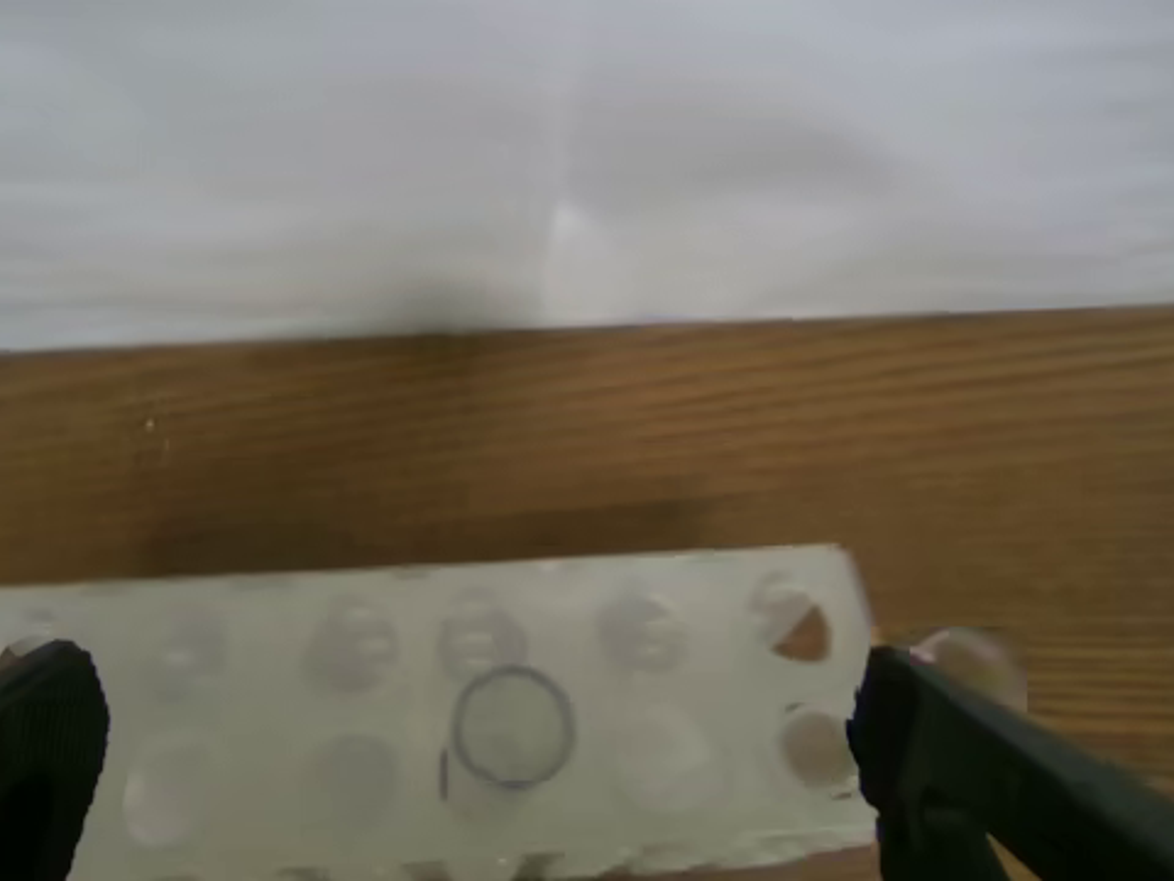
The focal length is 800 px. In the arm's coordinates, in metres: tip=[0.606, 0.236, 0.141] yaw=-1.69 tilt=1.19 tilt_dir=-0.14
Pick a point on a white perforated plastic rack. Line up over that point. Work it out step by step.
White perforated plastic rack: pixel (546, 718)
Where the gripper would land: (485, 784)
Gap right in the image ≈ 0.012 m
Gap up in the image ≈ 0.012 m
Image right, in the arm's axes = (cos(yaw), sin(yaw)) = (cos(-1.69), sin(-1.69)) = (-0.119, -0.993)
Image up, in the arm's axes = (-sin(yaw), cos(yaw)) = (0.993, -0.119)
Move = gap right · image right + gap up · image up = 0.012 · (-0.119, -0.993) + 0.012 · (0.993, -0.119) = (0.010, -0.013) m
Target = tip + move = (0.606, 0.236) + (0.010, -0.013) = (0.616, 0.223) m
Length of the move = √(0.010² + (-0.013)²) = 0.016 m
Lined up before the move (within 0.02 m)? 0.016 < 0.02, so yes
